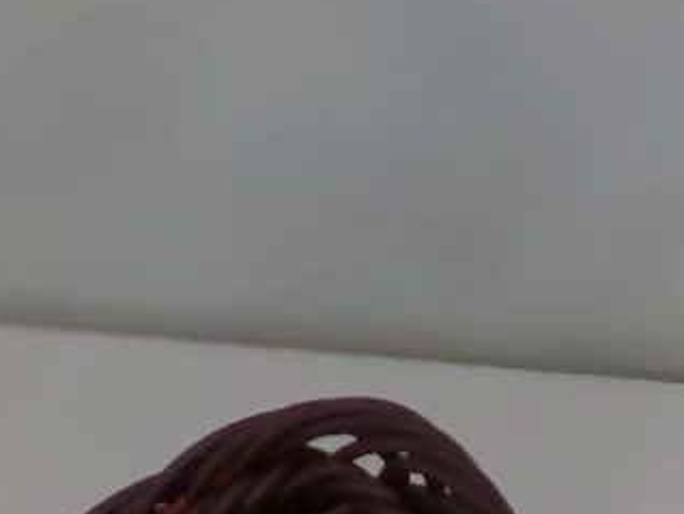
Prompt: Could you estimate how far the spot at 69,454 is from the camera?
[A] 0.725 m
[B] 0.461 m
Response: [B] 0.461 m

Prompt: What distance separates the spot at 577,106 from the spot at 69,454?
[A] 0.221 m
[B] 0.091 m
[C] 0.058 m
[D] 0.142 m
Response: [A] 0.221 m

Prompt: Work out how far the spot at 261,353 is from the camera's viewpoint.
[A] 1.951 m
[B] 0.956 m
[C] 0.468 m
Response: [C] 0.468 m

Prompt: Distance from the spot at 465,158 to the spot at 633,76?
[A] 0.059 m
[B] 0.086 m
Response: [A] 0.059 m

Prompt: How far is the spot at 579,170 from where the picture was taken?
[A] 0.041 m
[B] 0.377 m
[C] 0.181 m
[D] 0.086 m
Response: [B] 0.377 m

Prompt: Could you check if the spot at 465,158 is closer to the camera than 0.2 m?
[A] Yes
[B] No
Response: [B] No

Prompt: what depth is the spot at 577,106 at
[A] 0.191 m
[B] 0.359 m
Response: [B] 0.359 m

